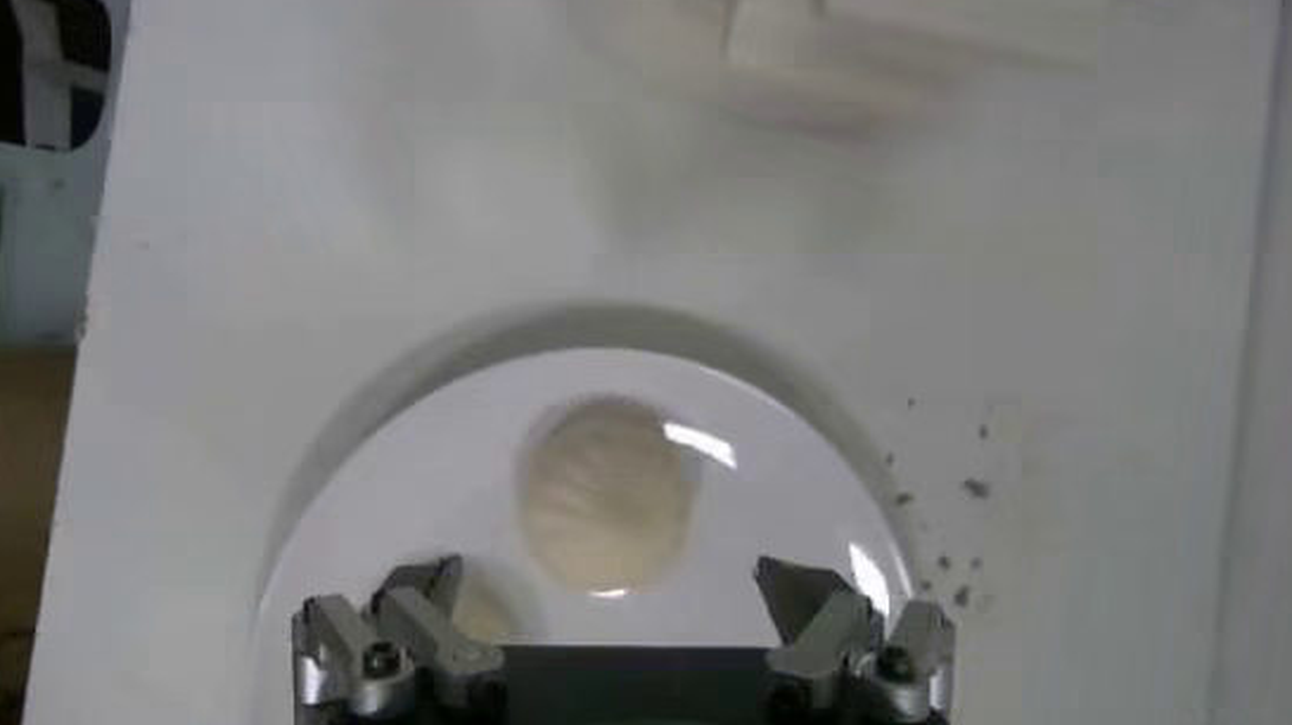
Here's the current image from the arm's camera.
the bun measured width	7.6 centimeters
